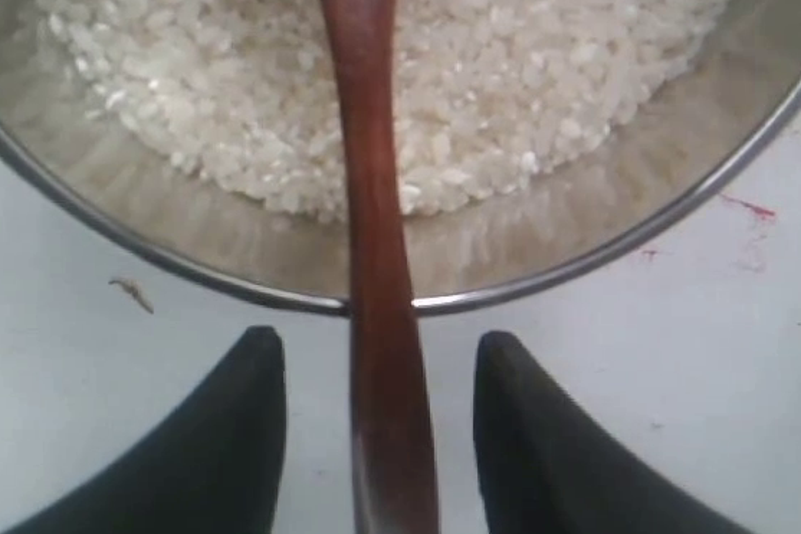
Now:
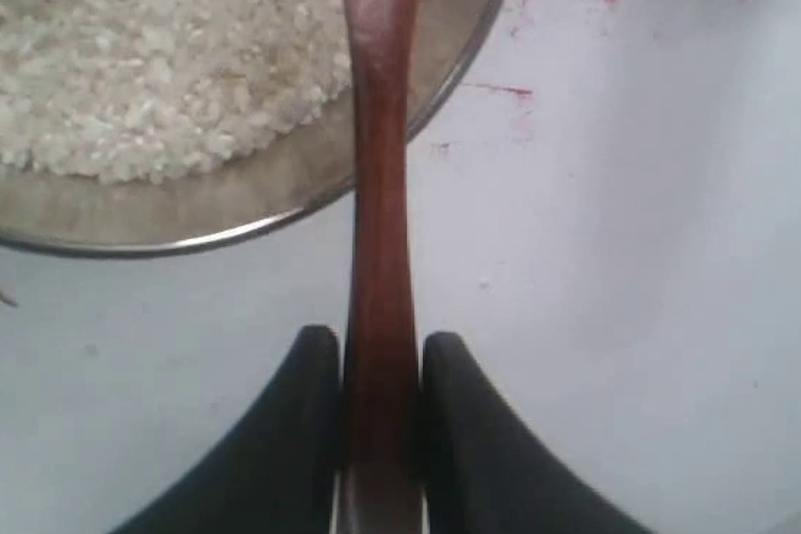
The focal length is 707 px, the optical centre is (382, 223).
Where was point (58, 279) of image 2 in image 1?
[197, 298]
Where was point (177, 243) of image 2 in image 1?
[327, 298]
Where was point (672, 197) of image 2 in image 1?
out of view
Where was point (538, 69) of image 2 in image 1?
[791, 188]
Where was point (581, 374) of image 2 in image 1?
out of view
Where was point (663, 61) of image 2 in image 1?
out of view
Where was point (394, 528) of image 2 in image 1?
moved
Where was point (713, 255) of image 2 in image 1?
out of view
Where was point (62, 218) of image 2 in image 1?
[212, 239]
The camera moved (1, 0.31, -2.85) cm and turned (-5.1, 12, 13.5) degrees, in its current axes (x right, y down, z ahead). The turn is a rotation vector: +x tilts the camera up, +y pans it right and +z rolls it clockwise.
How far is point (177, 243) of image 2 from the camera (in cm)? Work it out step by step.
Match in image 1: (327, 298)
Lens distortion: small
With the camera's turn undone = (327, 298) rotated by (5.1, -12, -13.5) degrees = (188, 266)
Shift in y = 266 - 243 = 23 px
Pixels from centre = 266 - 223 = 43 px
Depth = (focal length · move down - pixels from centre · move ahead) / shift = (707 · 0.31 - 43 · (-2.85)) / 23 = (219.17 - (-122.55)) / 23 = 341.72 / 23 = 14.9 cm
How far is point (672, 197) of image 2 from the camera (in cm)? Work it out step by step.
Match in image 1: out of view, so can't triangulate
Depth by eye ≈ 31.5 cm
